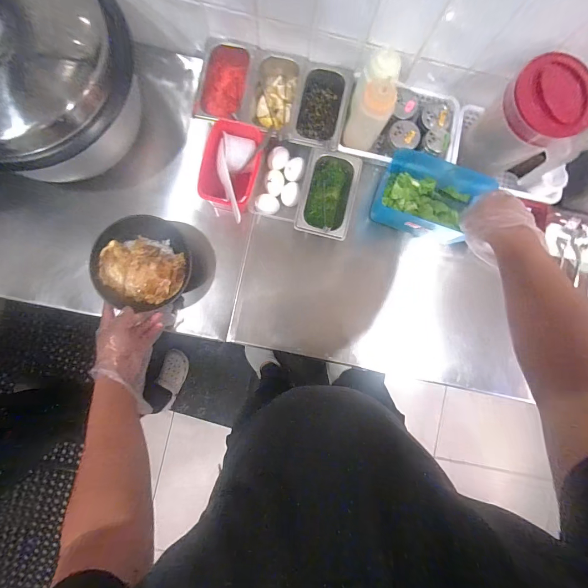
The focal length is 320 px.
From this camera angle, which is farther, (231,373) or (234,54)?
(231,373)

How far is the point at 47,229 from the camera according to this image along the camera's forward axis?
27.85 inches

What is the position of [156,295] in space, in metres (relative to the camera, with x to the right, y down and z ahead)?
(-0.264, 0.004, 0.611)

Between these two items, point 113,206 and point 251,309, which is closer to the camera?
point 251,309

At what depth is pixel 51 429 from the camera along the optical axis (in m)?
0.89

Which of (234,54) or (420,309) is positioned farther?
(420,309)

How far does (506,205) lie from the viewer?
1.556 ft

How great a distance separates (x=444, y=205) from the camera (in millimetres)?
667

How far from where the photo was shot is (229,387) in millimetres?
1462

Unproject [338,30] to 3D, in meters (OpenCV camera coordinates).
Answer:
(0.079, -0.472, 0.572)

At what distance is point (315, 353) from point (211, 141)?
471 millimetres

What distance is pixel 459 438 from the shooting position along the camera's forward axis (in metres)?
1.48

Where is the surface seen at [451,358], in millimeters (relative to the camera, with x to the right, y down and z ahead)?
(759, 309, 1529)

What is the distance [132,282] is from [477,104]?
2.656ft

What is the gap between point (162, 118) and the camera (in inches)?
28.27

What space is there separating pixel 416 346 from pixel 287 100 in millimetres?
1394

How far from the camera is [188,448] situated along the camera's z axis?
1.44 metres

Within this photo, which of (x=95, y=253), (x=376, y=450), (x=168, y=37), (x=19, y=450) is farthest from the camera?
(x=19, y=450)

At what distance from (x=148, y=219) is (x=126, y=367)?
28.4 centimetres

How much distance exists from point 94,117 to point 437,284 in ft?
4.95

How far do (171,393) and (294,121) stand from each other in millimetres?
1227

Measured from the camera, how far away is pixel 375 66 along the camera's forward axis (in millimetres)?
566

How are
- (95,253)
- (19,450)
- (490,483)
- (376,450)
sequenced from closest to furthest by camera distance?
(376,450) < (95,253) < (19,450) < (490,483)
